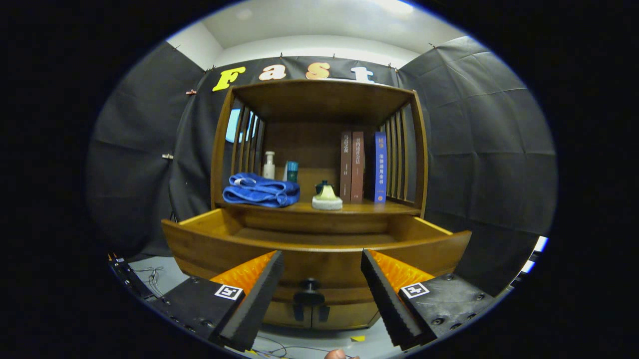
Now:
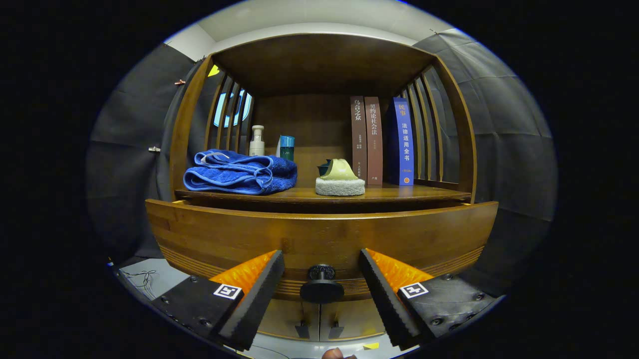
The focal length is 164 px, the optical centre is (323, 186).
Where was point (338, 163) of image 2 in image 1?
[326, 189]
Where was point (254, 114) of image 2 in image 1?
[264, 138]
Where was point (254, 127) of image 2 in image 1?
[268, 153]
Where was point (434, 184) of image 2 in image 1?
[400, 201]
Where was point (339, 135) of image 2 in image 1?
[332, 159]
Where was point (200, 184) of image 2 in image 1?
[234, 198]
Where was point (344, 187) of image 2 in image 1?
[329, 205]
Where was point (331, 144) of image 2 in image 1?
[325, 167]
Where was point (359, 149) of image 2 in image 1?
[345, 175]
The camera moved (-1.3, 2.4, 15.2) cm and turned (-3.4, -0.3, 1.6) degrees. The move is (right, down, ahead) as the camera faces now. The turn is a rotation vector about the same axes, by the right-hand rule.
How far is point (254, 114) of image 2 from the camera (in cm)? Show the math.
Match in image 1: (264, 138)
Lens distortion: too large to triangulate
Estimated depth ≈ 51.5 cm
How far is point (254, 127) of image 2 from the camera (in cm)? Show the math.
Match in image 1: (268, 153)
Lens distortion: too large to triangulate
Estimated depth ≈ 40.0 cm
